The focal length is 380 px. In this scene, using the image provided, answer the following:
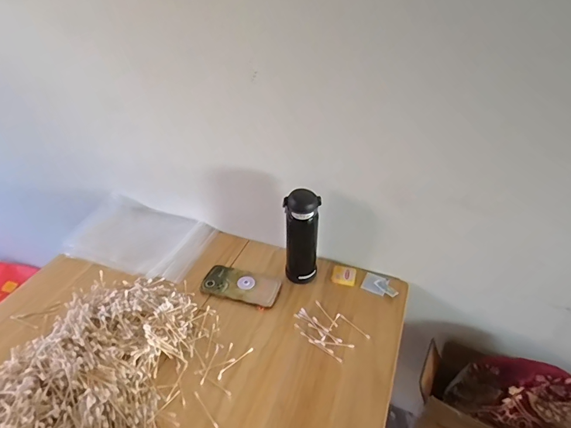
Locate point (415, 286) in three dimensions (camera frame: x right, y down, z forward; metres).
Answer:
(0.276, 0.155, 0.814)

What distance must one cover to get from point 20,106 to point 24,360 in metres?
0.710

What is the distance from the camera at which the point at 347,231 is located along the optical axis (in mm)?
842

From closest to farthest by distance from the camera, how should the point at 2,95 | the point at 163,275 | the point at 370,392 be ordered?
the point at 370,392, the point at 163,275, the point at 2,95

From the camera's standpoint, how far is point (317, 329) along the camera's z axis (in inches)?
28.34

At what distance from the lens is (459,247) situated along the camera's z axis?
71.7 cm

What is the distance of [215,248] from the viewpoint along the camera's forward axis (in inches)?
34.80

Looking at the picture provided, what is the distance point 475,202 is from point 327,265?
344 millimetres

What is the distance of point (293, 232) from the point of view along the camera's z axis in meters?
0.747

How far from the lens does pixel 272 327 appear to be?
2.380 ft

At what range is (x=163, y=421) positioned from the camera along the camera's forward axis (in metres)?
0.582

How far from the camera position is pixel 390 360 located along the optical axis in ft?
2.250

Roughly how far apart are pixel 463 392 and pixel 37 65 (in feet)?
3.998

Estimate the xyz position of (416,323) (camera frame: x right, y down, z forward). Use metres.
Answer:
(0.300, 0.250, 0.876)

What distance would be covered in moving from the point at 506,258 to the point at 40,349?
80.0 cm

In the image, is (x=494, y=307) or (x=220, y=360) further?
(x=494, y=307)

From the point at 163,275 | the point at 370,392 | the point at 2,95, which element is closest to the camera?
the point at 370,392

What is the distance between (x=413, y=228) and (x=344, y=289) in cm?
19.0

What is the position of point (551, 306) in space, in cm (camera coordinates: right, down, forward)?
(50.5, 17.4, 72.4)

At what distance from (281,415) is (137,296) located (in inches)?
12.99

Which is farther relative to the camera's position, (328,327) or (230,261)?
(230,261)

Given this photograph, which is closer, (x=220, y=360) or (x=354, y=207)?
(x=220, y=360)

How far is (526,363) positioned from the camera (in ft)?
2.468
